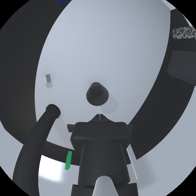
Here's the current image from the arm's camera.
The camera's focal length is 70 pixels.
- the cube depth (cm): 25.7
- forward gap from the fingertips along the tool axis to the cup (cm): 15.4
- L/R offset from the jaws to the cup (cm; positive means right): -0.5
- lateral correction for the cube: left
